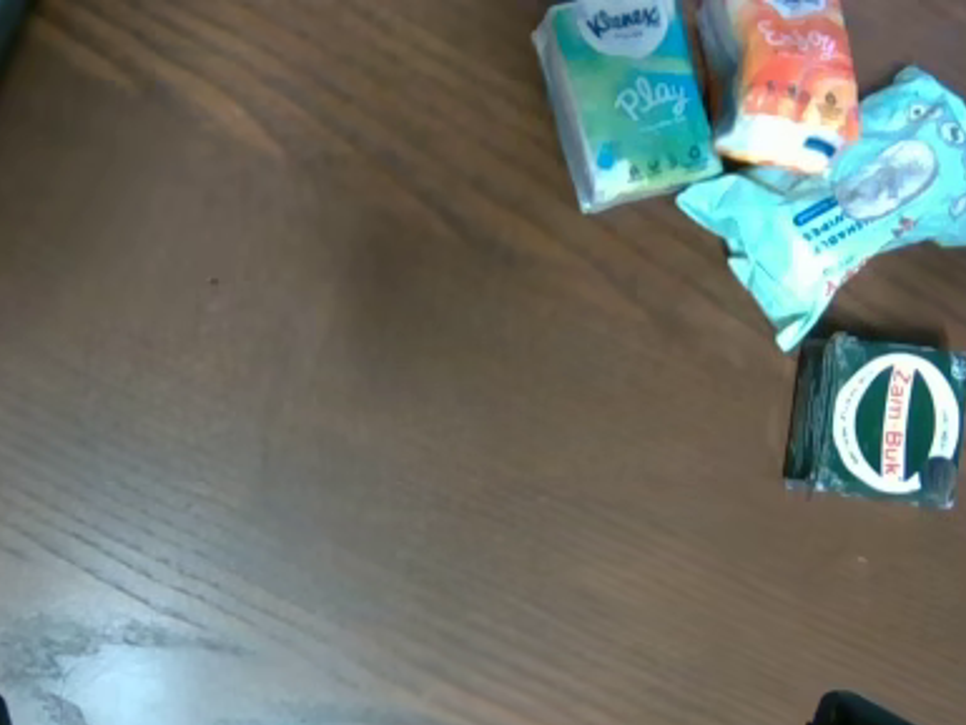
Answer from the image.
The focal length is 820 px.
How wide must the gripper open to fit around the dark green packet at (884, 390) (metres)?
0.07 m
Distance of the snack bag at (779, 51) relative to the dark green packet at (884, 390) (metres)?
0.14 m
Give the depth of the dark green packet at (884, 390) relative to the camera. [metres]
0.32 m
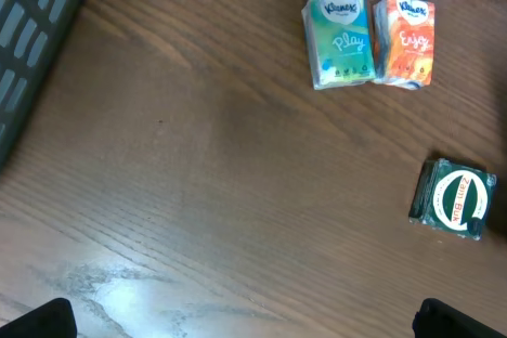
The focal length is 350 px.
Distance of the printed packet at (404, 16) relative to the dark green packet at (450, 207) (metres)?
0.18 m
Give the depth of the printed packet at (404, 16) relative to the camera. [metres]
0.30 m
